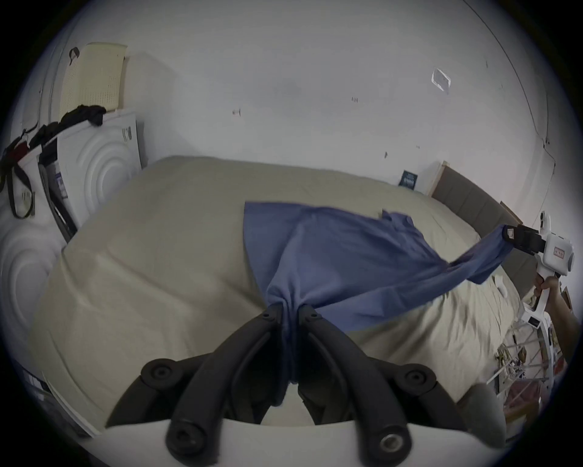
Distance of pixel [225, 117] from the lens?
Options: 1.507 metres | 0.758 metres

0.758 metres

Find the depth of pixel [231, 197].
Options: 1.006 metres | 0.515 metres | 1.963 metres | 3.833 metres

0.515 metres

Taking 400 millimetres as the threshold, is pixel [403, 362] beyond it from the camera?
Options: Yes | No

No

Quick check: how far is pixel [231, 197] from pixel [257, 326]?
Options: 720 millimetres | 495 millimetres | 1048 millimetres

495 millimetres

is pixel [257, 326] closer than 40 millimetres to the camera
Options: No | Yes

No

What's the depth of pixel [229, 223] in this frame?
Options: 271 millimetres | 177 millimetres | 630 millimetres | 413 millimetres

413 millimetres

